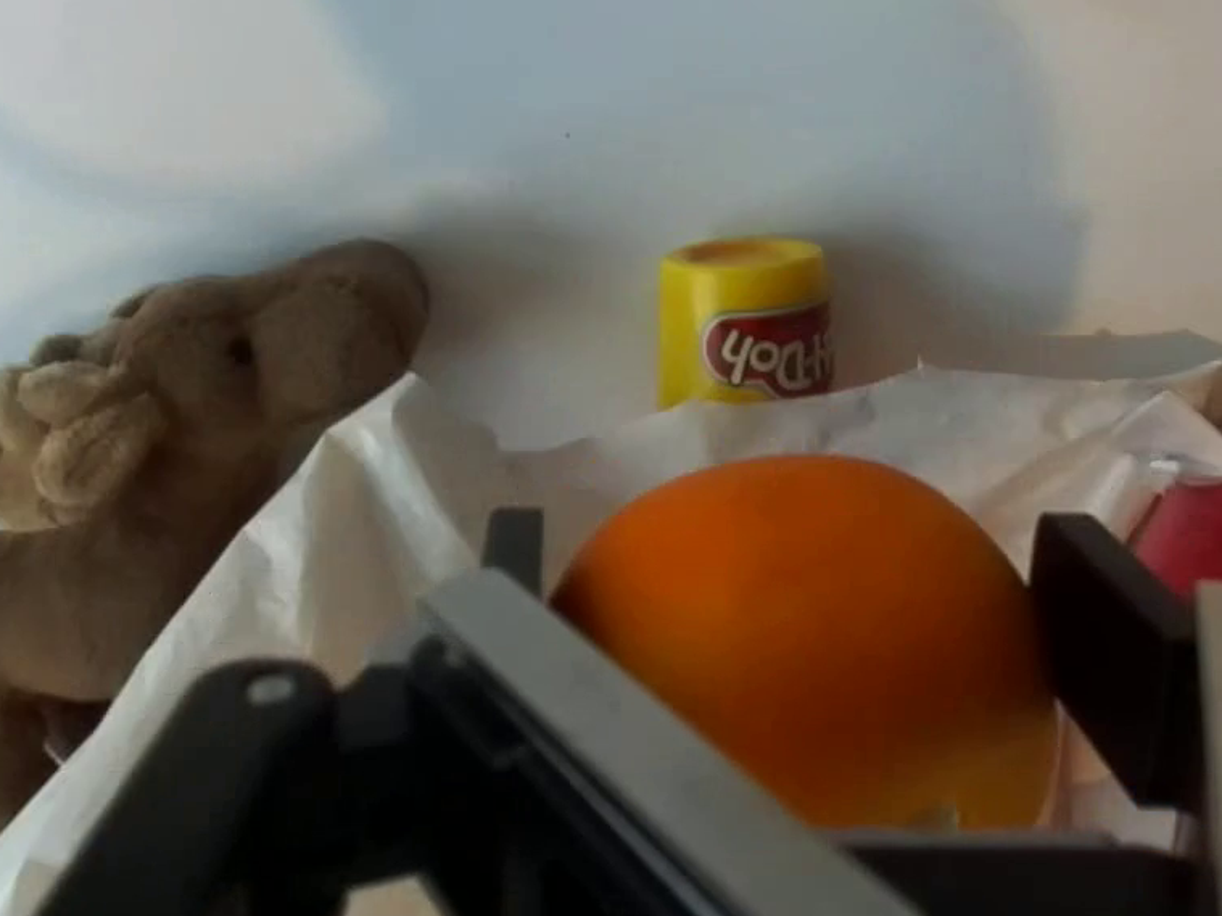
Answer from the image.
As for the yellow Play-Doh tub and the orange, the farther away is the yellow Play-Doh tub.
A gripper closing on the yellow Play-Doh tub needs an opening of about 39 millimeters.
